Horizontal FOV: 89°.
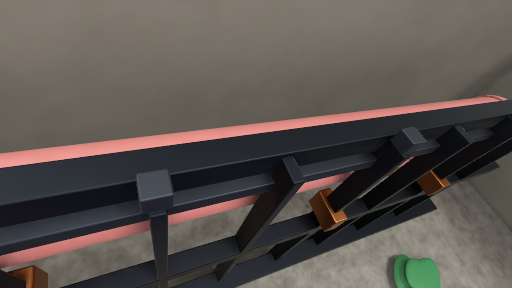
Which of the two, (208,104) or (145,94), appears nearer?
(145,94)

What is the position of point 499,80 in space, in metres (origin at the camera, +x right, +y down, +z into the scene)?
(2.450, -0.639, 2.643)

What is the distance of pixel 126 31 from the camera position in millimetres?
1008

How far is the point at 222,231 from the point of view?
195.0 centimetres

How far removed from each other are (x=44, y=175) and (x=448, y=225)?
3.154 m

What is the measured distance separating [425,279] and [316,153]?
1.973 metres

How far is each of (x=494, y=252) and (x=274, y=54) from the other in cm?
288.0

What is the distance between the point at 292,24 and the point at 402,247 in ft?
6.868

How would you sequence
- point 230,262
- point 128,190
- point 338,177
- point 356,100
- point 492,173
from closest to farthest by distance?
point 128,190 < point 338,177 < point 230,262 < point 356,100 < point 492,173

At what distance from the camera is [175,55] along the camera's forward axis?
1167mm

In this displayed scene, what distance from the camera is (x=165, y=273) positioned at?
924 mm

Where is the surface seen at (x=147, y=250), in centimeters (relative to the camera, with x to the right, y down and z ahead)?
(-72.1, 70.8, 174.6)

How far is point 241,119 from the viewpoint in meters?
1.725

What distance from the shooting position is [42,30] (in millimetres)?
906

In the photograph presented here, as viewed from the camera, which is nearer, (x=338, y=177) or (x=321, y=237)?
(x=338, y=177)

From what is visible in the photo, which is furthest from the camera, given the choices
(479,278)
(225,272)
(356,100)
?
(479,278)

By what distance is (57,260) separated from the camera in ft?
5.208

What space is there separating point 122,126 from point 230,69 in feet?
2.137

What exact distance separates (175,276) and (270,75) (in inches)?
42.86

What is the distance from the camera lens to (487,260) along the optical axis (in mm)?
2429

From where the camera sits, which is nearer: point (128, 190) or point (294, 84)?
point (128, 190)

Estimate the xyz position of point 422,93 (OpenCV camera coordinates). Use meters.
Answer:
(1.500, -0.455, 2.367)

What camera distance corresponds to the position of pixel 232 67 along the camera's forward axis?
52.71 inches
